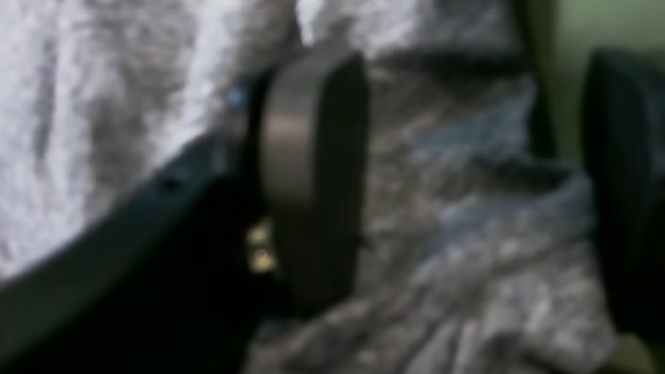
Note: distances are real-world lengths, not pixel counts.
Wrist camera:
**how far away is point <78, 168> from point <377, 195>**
6.9 cm

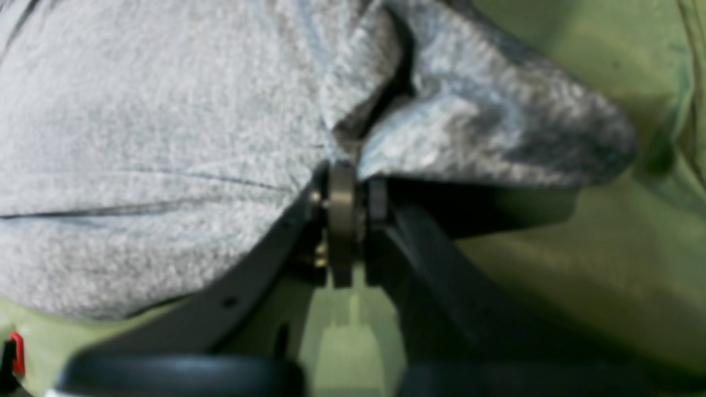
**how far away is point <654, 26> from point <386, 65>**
10.4 cm

